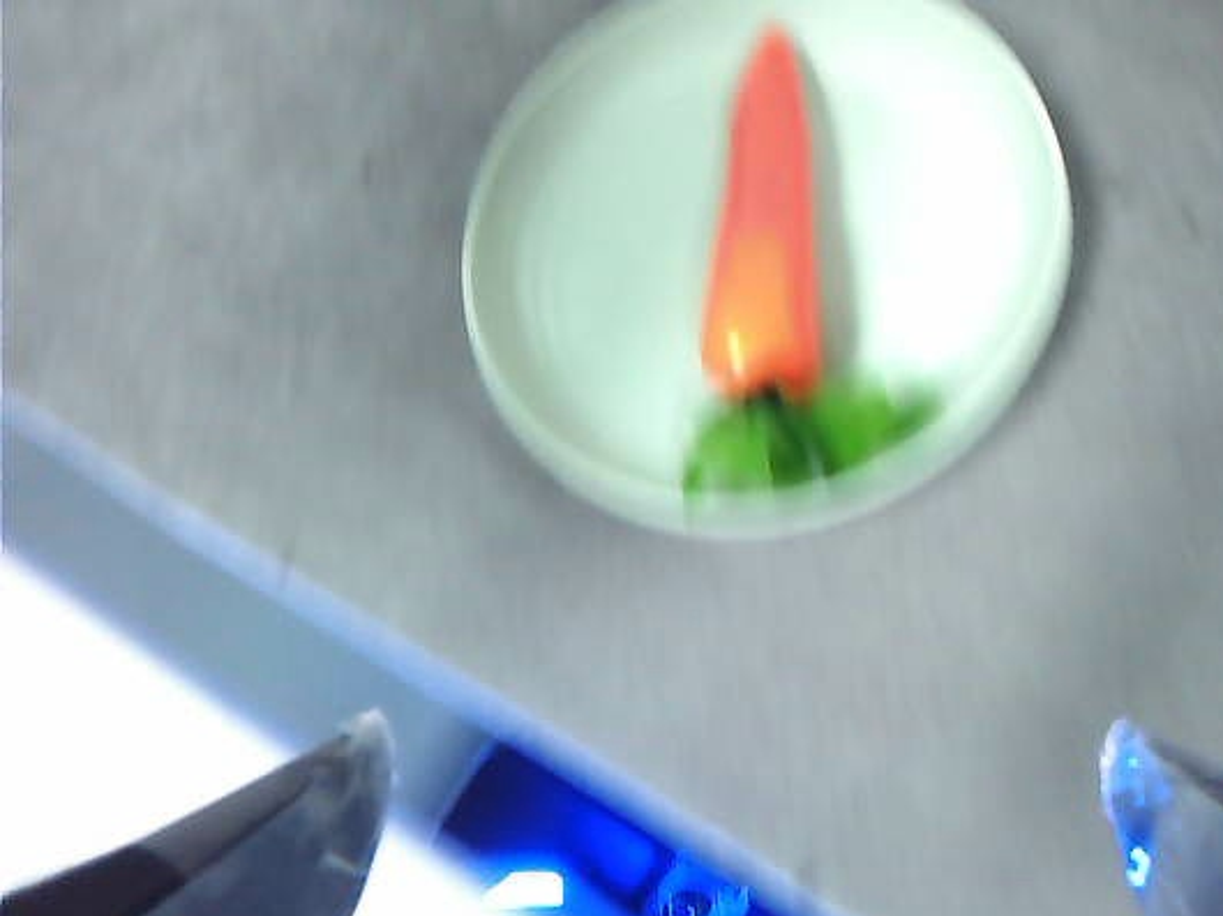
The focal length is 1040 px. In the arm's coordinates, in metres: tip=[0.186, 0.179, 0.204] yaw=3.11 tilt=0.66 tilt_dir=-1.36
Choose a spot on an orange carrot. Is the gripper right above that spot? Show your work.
Orange carrot: at (762, 328)
Going straight down, the gripper lands at: (861, 800)
Error right in the picture: about -0.024 m
Error up in the picture: about 0.135 m
Picture right, in the arm's axes = (cos(yaw), sin(yaw)) = (cos(3.11), sin(3.11)) = (-1.000, 0.032)
Picture up, in the arm's axes = (-sin(yaw), cos(yaw)) = (-0.032, -1.000)
Move = error right * picture right + error up * picture up = -0.024 * (-1.000, 0.032) + 0.135 * (-0.032, -1.000) = (0.020, -0.136) m
Target = tip + move = (0.186, 0.179) + (0.020, -0.136) = (0.206, 0.043) m
Distance to move = sqrt(0.020^2 + (-0.136)^2) = 0.137 m
Lined up (within 0.02 m)? 0.137 >= 0.02, so no
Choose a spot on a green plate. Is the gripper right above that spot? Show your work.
Green plate: at (940, 178)
Going straight down, the gripper lands at: (861, 800)
Error right in the picture: about 0.030 m
Error up in the picture: about 0.202 m
Picture right, in the arm's axes = (cos(yaw), sin(yaw)) = (cos(3.11), sin(3.11)) = (-1.000, 0.032)
Picture up, in the arm's axes = (-sin(yaw), cos(yaw)) = (-0.032, -1.000)
Move = error right * picture right + error up * picture up = 0.030 * (-1.000, 0.032) + 0.202 * (-0.032, -1.000) = (-0.036, -0.201) m
Target = tip + move = (0.186, 0.179) + (-0.036, -0.201) = (0.150, -0.022) m
Distance to move = sqrt((-0.036)^2 + (-0.201)^2) = 0.204 m
Lined up (within 0.02 m)? 0.204 >= 0.02, so no
